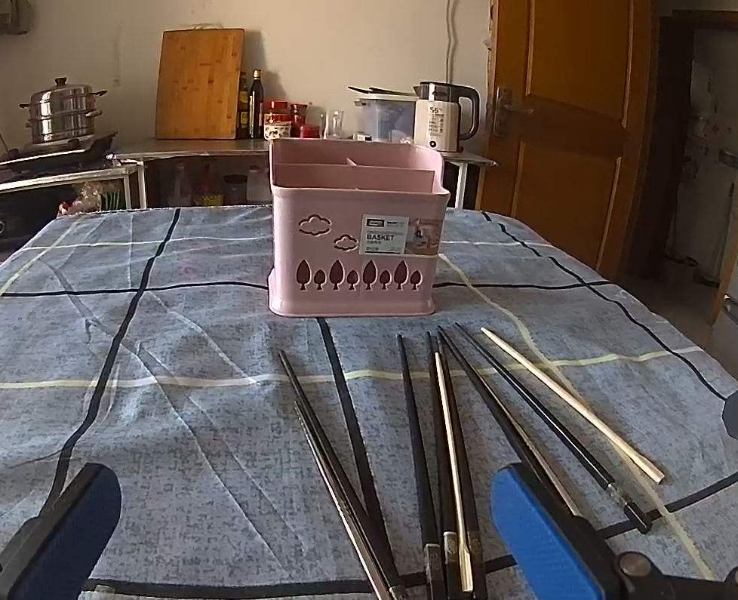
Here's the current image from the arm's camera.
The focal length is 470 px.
- Distance of the blue plaid tablecloth at (12,411) relative to the spot at pixel (54,407) in millimeters? Digits only.
= 32
- At what distance from the camera does the blue plaid tablecloth at (12,411) appear in millimeters? Digits only.
= 230
- Please report the distance between the lens and the spot at pixel (687,318). Give it in millimeters. Digits only.
= 2445
- The pink utensil basket at (359,241) vs the spot at pixel (54,407): is the first one farther from the camera?
= yep
- Which is the closer of the two, the spot at pixel (444,35) or the spot at pixel (216,537)?
= spot at pixel (216,537)
